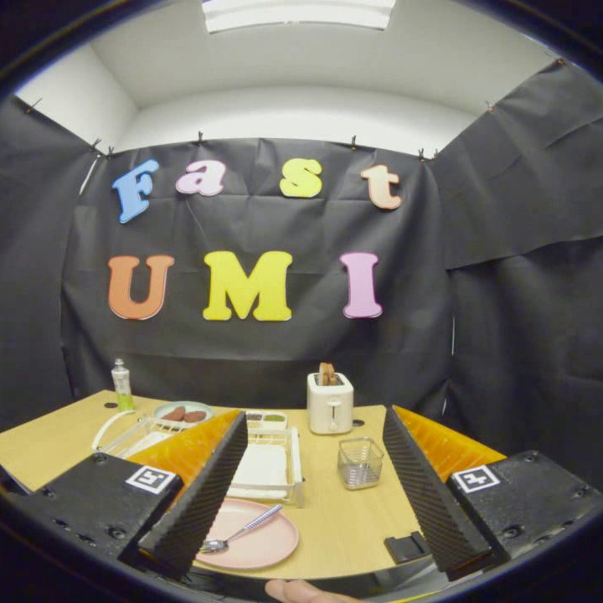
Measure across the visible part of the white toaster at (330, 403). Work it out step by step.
Real size: about 12.5 cm
Opposite edges: (307, 403), (353, 403)
Apparent size = 353 - 307 = 46 px
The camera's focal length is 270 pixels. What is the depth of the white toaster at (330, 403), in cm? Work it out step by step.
Distance = focal length * real size / apparent size = 270 * 12.5 / 46 = 73.4 cm
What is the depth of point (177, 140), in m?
1.000
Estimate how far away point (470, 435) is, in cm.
85.8
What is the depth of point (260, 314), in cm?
102.9
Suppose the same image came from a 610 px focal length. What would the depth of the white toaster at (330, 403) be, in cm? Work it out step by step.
Distance = focal length * real size / apparent size = 610 * 12.5 / 46 = 165.8 cm
